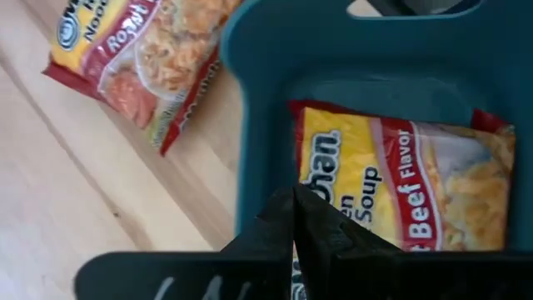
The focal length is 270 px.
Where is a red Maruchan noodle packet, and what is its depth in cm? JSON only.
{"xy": [413, 176], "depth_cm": 12.6}
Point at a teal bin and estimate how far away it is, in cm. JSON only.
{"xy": [413, 67], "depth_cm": 15.1}
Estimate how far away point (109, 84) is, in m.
0.163
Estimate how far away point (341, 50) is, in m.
0.143
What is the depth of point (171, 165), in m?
0.193
